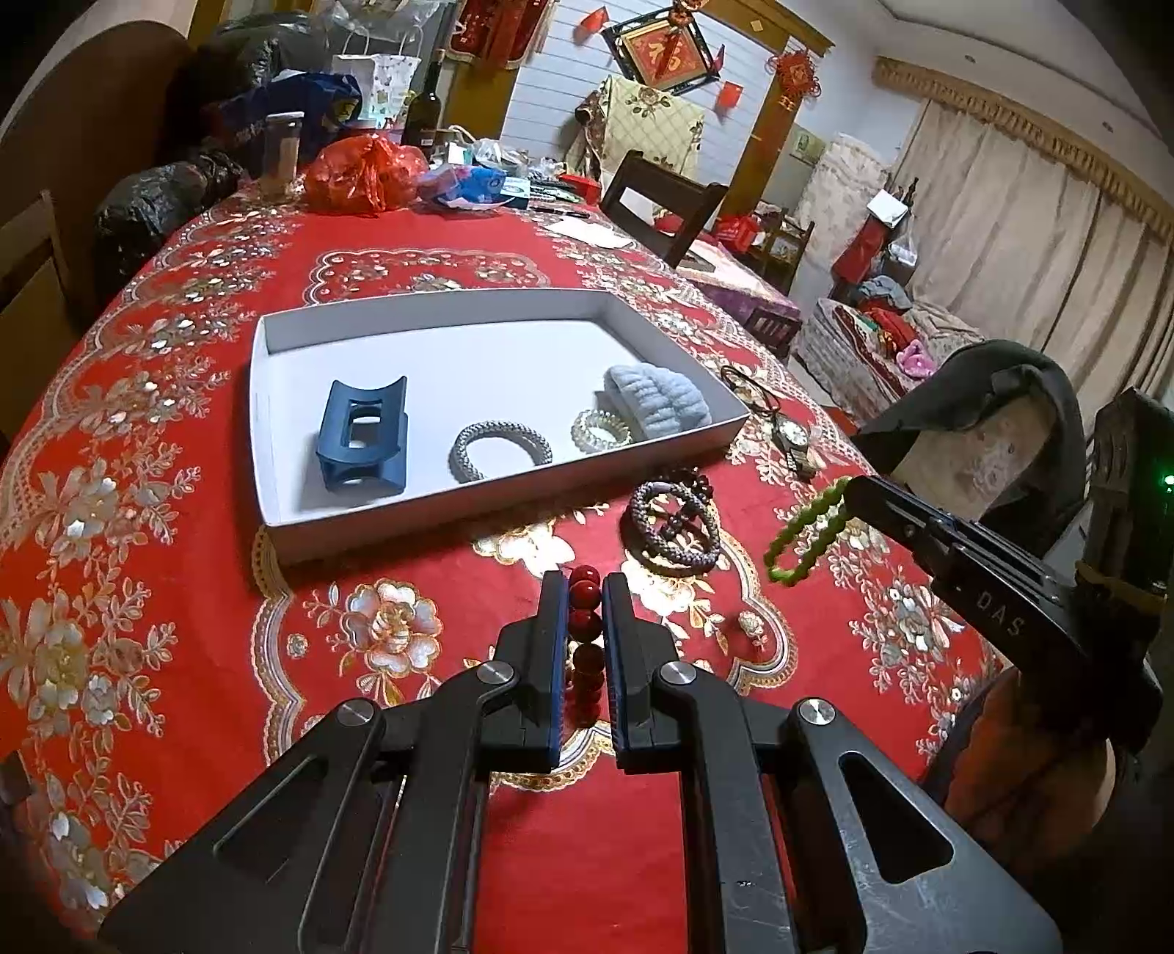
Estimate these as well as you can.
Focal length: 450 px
How far apart are the red plastic bag at column 360, row 173 and the pale blue scrunchie at column 654, row 398 in real space, point to point?
(1) 491.3 cm
(2) 248.4 cm
(3) 125.6 cm
(4) 63.5 cm
Answer: (4) 63.5 cm
Width across the pale blue scrunchie, please.
(1) 11.6 cm
(2) 6.3 cm
Answer: (2) 6.3 cm
I want to know how far the pale blue scrunchie is from the camera.
(1) 16.4 cm
(2) 30.8 cm
Answer: (2) 30.8 cm
which is deeper the blue hair clip or the white tray
(1) the white tray
(2) the blue hair clip
Answer: (1) the white tray
